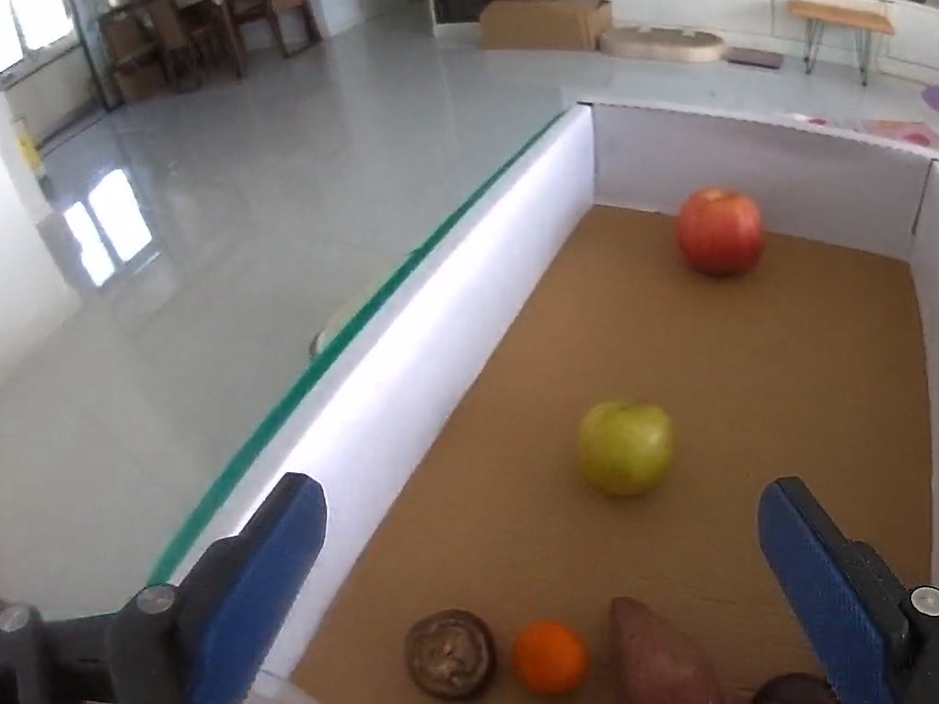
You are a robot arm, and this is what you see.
**which is narrower irl: the red apple located at (718, 231) or the yellow-green apple located at (626, 447)? Format: JSON**
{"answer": "yellow-green apple"}

**If the robot picked up the red apple located at (718, 231) and carried it over to the yellow-green apple located at (626, 447), would it move up or down in the image? Format: JSON**
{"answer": "down"}

**Please say which way the yellow-green apple located at (626, 447) must be moved horizontally for it to be centred in this photo. Format: JSON**
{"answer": "left"}

